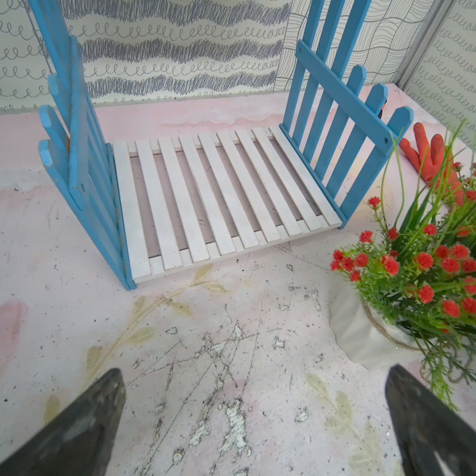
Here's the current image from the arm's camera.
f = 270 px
The white pot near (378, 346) on the left side of the tool? Return a boolean.
False
By how much should the gripper move forward to bring its tips level with the white pot? No need to be exact.
11 cm
